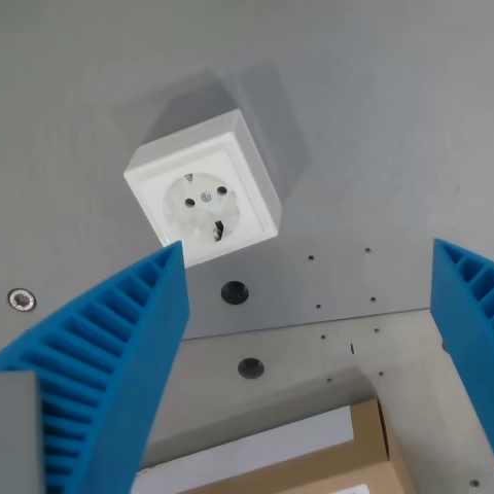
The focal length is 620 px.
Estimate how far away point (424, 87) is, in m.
0.346
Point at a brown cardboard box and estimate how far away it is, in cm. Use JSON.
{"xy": [366, 463], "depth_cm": 38.8}
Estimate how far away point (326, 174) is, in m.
0.368
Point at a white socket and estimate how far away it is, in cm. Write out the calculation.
Position in the image: (199, 182)
Edge pixels: (180, 130), (226, 252)
Size in the image = √((226 − 180)² + (252 − 130)²) = 130 px
Actual size ≈ 7.4 cm
Depth = focal length × actual size ÷ size in the image = 620 × 7.4 ÷ 130 = 35.3 cm
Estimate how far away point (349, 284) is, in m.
0.402
